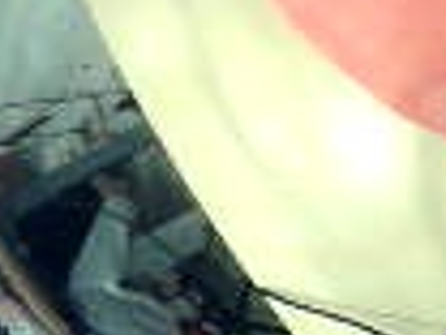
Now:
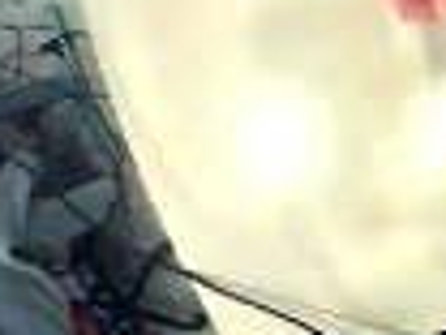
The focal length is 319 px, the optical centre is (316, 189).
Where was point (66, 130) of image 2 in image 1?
[150, 174]
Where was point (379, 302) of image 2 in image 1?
[438, 304]
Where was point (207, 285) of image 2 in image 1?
[279, 299]
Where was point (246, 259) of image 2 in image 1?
[311, 277]
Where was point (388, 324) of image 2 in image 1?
out of view
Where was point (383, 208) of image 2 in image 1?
[418, 221]
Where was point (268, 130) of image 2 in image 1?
[304, 171]
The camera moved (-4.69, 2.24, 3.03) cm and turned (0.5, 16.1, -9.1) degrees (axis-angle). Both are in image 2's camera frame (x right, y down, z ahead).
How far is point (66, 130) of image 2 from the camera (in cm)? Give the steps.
Same point in image 1: (150, 174)
Lens distortion: too large to triangulate
Depth by eye ≈ 108.1 cm
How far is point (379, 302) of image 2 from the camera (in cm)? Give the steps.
Same point in image 1: (438, 304)
Lens distortion: too large to triangulate
Depth by eye ≈ 28.1 cm
